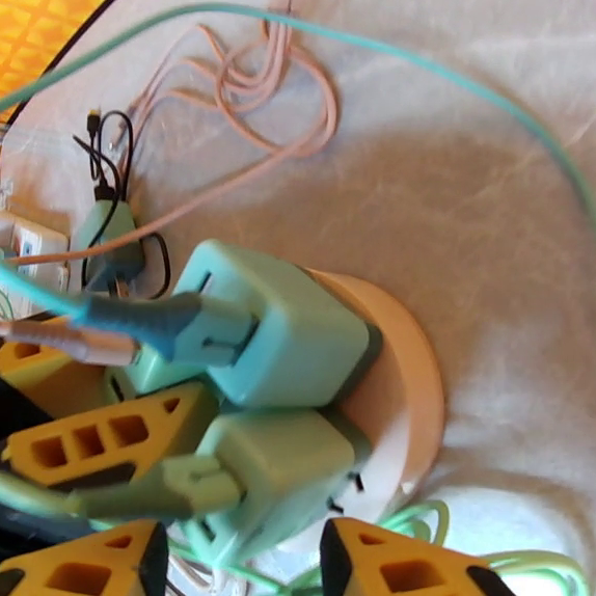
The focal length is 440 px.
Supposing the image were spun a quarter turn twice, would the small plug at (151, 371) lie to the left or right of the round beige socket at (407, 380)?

right

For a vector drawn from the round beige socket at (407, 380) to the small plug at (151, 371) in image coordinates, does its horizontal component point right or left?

left

